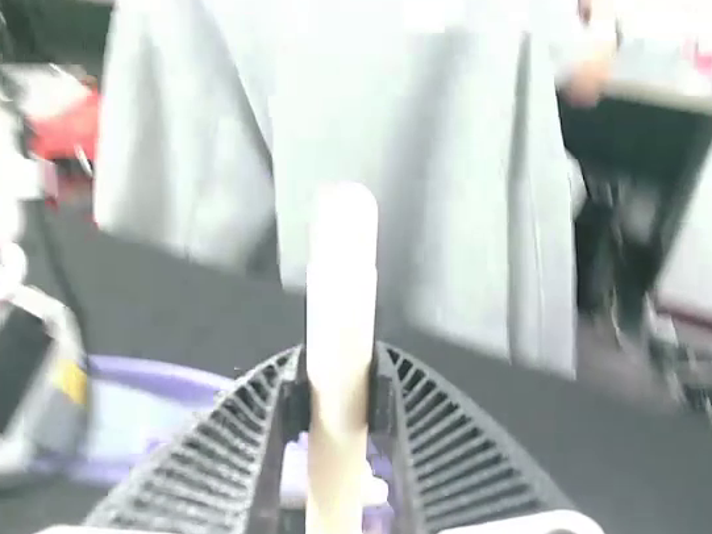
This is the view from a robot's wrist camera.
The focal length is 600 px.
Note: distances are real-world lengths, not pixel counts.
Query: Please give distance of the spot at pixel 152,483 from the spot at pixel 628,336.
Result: It's about 1493 millimetres.
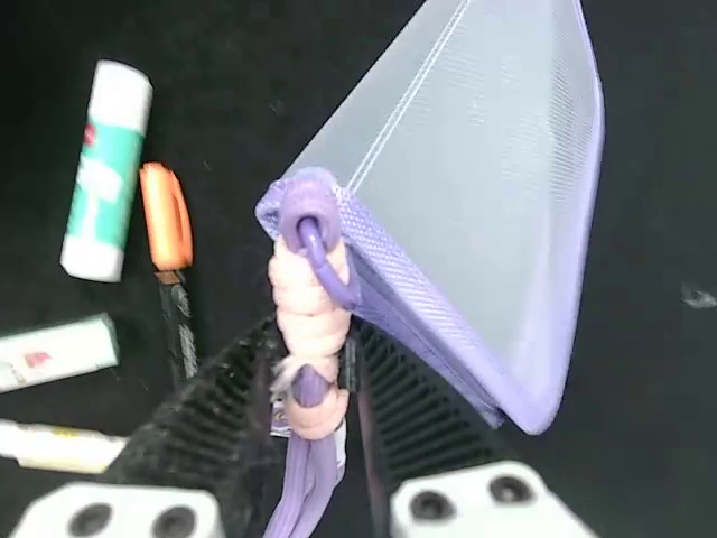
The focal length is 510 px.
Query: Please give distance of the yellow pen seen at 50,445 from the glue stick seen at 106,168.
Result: It's about 121 millimetres.
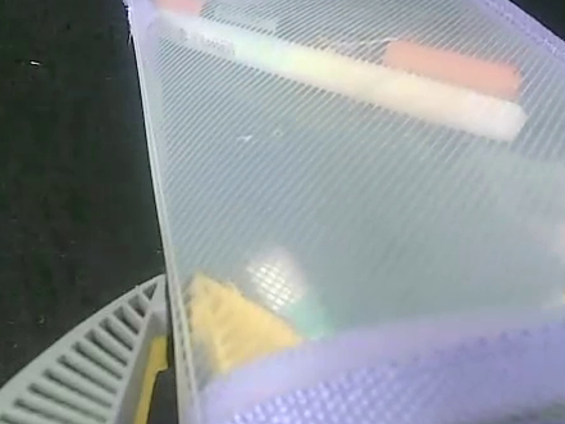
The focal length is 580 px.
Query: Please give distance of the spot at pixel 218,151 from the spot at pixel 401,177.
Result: It's about 70 millimetres.
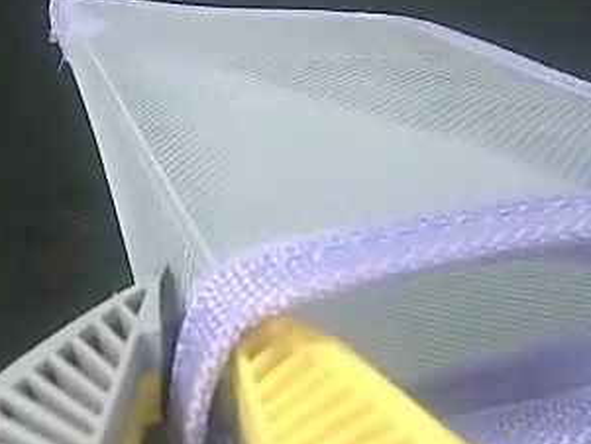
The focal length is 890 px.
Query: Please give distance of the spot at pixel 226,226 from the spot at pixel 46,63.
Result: It's about 206 millimetres.
